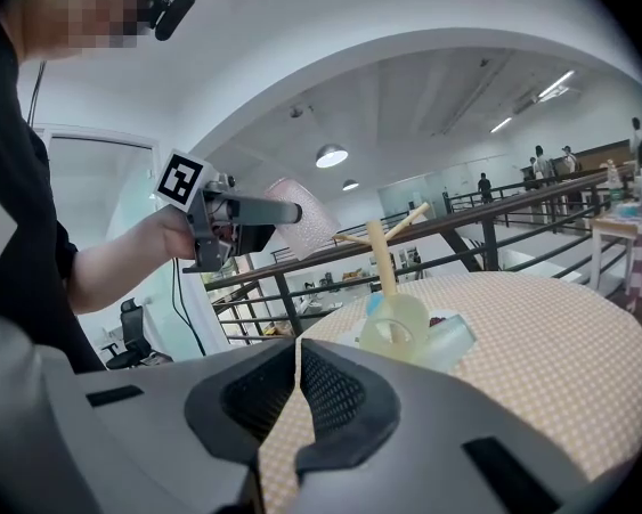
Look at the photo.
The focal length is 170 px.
Tell me which of the spot at (180, 347) and the mug tree at (375, 250) sits nearer to the lens. -> the mug tree at (375, 250)
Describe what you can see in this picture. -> Your gripper's jaws face a round table with a checkered cloth, cups and a wooden stand, while a person on the left holds another gripper device near a pink cup, with railings and people in the background.
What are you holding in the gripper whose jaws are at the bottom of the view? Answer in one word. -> Nothing
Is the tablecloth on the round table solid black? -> No, the tablecloth has a light checkered pattern.
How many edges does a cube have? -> A cube has twelve edges.
